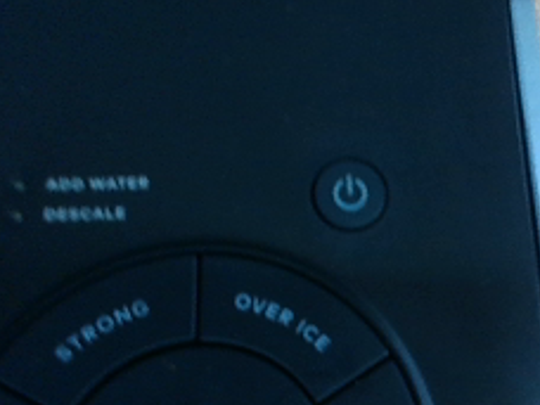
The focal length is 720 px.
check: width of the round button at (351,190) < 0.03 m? yep
